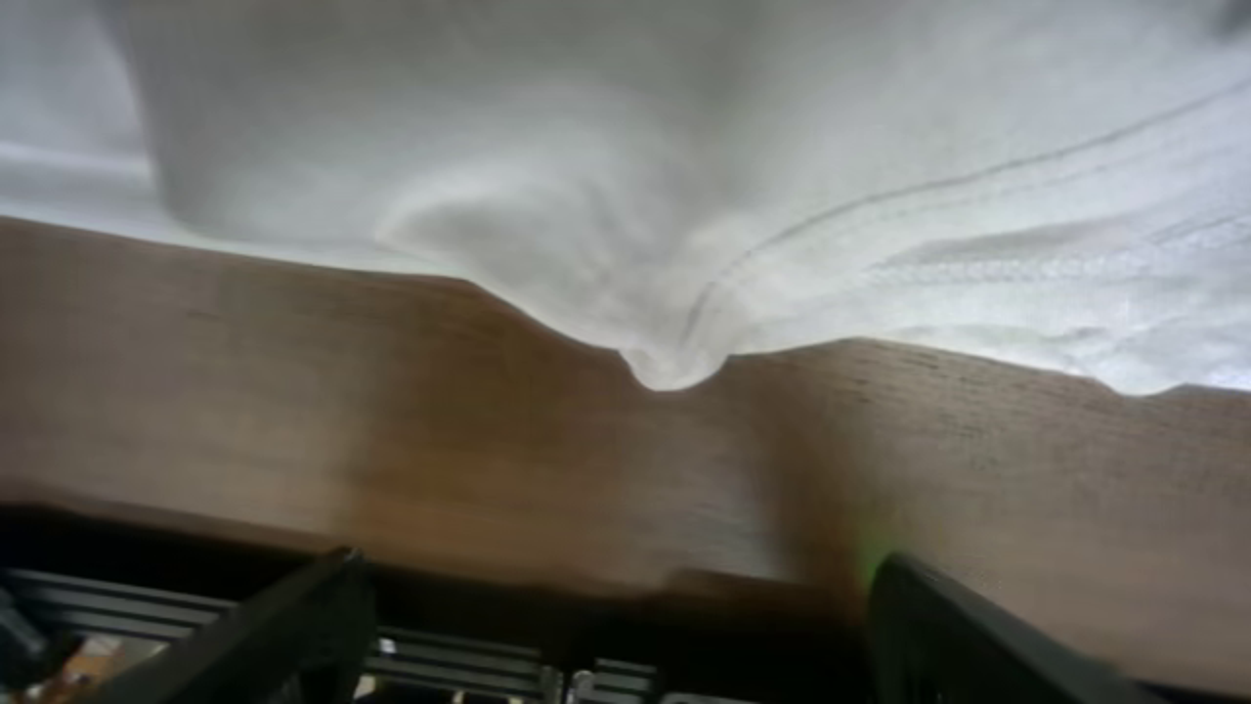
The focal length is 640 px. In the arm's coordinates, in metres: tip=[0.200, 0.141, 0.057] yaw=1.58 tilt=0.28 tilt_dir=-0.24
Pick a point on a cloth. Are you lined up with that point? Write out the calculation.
Cloth: at (728, 176)
Where the gripper would land: (642, 302)
Error right in the picture ≈ 0.016 m
Error up in the picture ≈ 0.033 m
Picture right, in the arm's axes = (cos(yaw), sin(yaw)) = (cos(1.58), sin(1.58)) = (-0.009, 1.000)
Picture up, in the arm's axes = (-sin(yaw), cos(yaw)) = (-1.000, -0.009)
Move = error right × picture right + error up × picture up = 0.016 × (-0.009, 1.000) + 0.033 × (-1.000, -0.009) = (-0.033, 0.016) m
New position = tip + move = (0.200, 0.141) + (-0.033, 0.016) = (0.167, 0.157) m
Length of the move = √((-0.033)² + 0.016²) = 0.037 m
Lined up (within 0.02 m)? 0.037 ≥ 0.02, so no
